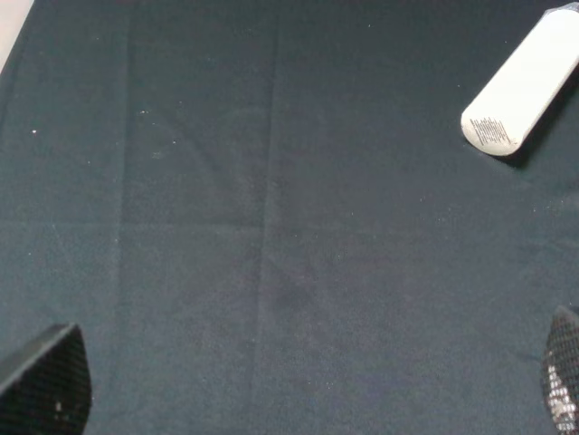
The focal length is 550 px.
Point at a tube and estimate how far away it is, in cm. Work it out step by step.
Position in the image: (526, 85)
Edges: (508, 59), (554, 97)
Size in the image = √((554 - 508)² + (97 - 59)²) = 60 px
True size ≈ 4.8 cm
Depth = focal length · true size / size in the image = 550 · 4.8 / 60 = 44.0 cm
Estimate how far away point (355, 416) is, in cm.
33.7
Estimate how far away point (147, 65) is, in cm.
48.8
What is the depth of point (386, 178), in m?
0.434
